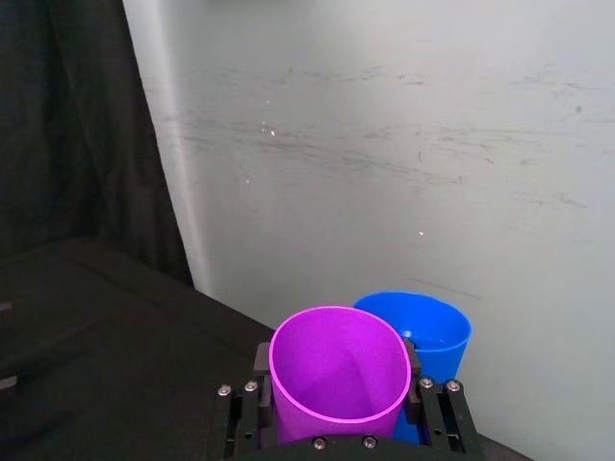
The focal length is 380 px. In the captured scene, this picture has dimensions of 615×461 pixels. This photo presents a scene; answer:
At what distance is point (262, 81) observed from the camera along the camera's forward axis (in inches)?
28.54

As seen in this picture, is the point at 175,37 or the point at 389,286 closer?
the point at 389,286

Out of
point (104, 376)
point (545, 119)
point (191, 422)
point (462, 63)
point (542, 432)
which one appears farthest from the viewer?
point (542, 432)

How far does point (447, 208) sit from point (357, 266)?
21.9 cm

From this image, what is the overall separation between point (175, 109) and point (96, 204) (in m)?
0.288

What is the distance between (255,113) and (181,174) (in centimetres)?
31.9

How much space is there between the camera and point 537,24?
0.447 meters

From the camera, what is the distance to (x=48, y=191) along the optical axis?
74.1 centimetres

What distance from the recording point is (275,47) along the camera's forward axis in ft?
2.234

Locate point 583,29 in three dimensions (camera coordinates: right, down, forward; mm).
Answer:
(309, -225, 424)

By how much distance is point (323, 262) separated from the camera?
793 millimetres

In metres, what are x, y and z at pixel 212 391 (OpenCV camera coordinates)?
(-0.097, 0.165, 0.389)

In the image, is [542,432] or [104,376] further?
[542,432]

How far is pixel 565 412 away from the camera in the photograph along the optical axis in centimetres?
58.9

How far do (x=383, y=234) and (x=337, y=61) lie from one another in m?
0.301

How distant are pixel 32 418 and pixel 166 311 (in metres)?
0.186

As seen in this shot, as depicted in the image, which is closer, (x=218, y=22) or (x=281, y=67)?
(x=281, y=67)

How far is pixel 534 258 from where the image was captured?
0.537 m

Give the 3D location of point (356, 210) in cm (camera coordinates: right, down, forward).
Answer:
(9.0, -3.6, 69.5)

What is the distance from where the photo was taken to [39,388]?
39.7 centimetres

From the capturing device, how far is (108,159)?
0.837 meters

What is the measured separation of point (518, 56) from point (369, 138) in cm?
23.5

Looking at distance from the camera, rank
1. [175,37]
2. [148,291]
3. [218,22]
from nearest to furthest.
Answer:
[148,291] → [218,22] → [175,37]
